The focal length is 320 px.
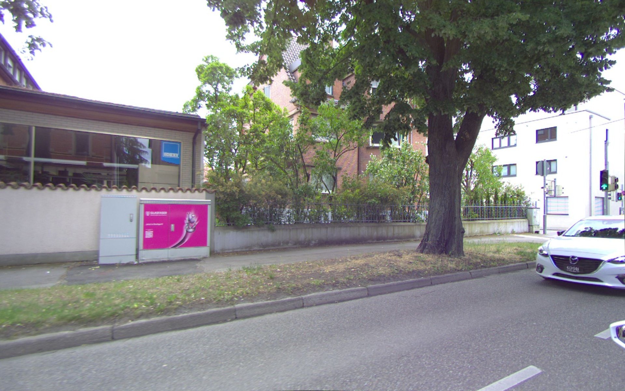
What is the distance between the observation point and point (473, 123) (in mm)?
8548

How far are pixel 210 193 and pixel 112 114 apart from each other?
3.87 metres

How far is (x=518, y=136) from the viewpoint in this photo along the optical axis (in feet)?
103

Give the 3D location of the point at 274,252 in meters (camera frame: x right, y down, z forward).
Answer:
(-1.17, 1.53, 9.30)

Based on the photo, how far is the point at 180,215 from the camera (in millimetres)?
8374

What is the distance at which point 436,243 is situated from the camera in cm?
819

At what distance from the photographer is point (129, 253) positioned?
25.7ft

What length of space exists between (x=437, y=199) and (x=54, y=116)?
10963mm

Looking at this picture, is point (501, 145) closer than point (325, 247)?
No

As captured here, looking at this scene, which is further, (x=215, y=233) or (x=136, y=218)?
(x=215, y=233)

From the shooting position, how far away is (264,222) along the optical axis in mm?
10516

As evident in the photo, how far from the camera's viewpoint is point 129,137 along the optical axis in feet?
39.4

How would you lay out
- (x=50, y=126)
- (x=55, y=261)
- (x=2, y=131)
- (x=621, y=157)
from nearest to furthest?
1. (x=55, y=261)
2. (x=50, y=126)
3. (x=2, y=131)
4. (x=621, y=157)

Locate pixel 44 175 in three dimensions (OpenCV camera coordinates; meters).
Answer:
(-17.06, -1.35, 20.23)

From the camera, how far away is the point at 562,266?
6.67 m

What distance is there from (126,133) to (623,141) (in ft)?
143

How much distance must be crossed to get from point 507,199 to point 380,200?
1002 cm

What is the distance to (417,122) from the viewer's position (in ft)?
25.4

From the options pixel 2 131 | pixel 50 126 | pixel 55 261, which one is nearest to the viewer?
pixel 55 261

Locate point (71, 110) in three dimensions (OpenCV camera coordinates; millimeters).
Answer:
(-7167, -2453, 9436)

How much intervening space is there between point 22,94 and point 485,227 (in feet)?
61.6

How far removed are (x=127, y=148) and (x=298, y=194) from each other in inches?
344

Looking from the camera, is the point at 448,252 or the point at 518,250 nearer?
the point at 448,252
